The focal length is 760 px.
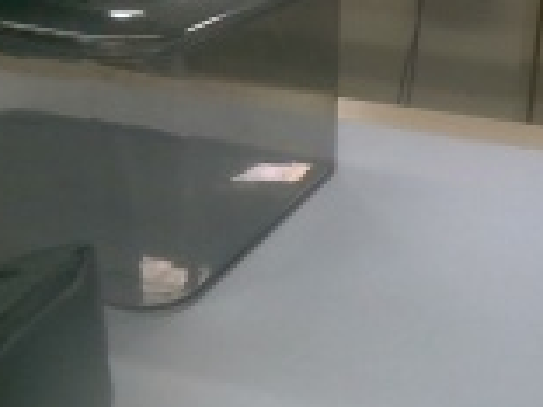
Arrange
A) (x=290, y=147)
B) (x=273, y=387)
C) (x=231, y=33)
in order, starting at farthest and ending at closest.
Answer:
(x=290, y=147) → (x=231, y=33) → (x=273, y=387)

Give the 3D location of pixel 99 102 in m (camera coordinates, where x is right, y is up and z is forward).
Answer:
(-0.053, 0.032, 0.254)

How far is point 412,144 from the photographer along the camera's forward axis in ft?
1.398

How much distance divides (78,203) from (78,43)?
5.8 centimetres

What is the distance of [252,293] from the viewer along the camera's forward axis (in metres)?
0.293

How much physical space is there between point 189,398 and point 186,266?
0.180 ft

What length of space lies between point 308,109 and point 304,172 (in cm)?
2.9

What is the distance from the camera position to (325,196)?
0.368 meters

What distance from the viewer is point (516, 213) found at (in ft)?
1.117

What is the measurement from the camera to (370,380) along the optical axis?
0.793 feet

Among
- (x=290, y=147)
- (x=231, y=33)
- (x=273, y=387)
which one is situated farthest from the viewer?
(x=290, y=147)

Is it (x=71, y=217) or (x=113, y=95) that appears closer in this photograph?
(x=113, y=95)

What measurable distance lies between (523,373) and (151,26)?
0.165 meters

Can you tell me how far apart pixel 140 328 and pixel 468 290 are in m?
0.122

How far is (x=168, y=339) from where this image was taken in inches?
10.67

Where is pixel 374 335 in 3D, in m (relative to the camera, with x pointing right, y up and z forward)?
(0.037, -0.047, 0.263)

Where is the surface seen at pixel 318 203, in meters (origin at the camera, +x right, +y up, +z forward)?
(0.023, 0.000, 0.361)

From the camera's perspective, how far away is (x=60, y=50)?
0.250 m

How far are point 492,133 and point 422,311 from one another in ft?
0.874

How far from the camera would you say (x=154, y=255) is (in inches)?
10.90

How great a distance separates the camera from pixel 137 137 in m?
0.258

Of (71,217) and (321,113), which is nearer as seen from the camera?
(71,217)

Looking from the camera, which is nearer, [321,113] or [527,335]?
[527,335]
